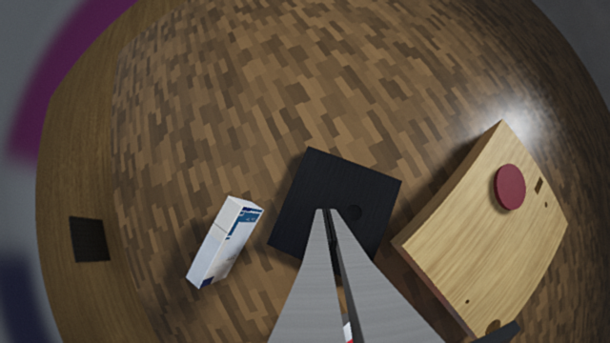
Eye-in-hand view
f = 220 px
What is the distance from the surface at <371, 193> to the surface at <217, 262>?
about 0.149 m
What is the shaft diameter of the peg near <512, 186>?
about 0.044 m
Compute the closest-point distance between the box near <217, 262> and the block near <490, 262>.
about 0.127 m
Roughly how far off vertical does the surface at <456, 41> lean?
about 90°
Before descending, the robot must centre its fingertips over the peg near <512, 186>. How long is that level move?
about 0.180 m
